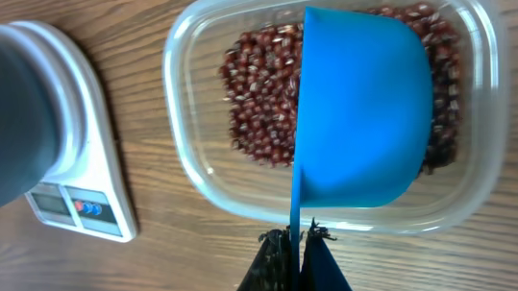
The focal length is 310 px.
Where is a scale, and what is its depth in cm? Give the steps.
Position in the image: (78, 200)
Opposite edges: (33, 21), (87, 233)
Span in pixels = sqrt((87 - 33)^2 + (233 - 21)^2) = 219 px
Real span: about 22.0 cm
Depth = focal length * real span / span in pixels = 310 * 22.0 / 219 = 31.1 cm
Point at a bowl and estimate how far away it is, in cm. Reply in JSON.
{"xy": [246, 187], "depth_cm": 25.9}
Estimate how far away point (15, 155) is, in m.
0.232
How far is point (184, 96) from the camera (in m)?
0.171
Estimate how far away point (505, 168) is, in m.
0.183
